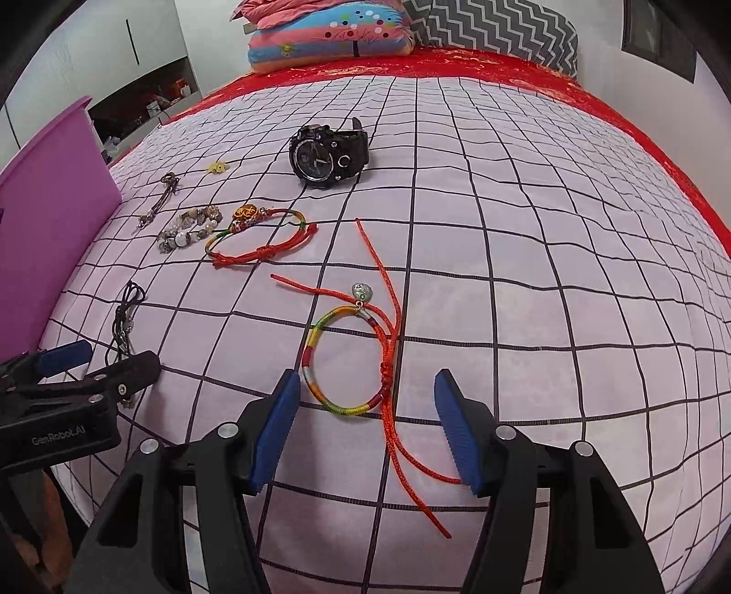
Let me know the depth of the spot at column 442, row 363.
12.4 cm
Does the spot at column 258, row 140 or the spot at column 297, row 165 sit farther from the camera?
the spot at column 258, row 140
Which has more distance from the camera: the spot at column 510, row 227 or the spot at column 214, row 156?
the spot at column 214, row 156
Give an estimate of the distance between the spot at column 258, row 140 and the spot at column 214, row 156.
6.3 cm
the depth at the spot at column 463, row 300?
13.9 cm
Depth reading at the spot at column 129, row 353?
13.6 cm
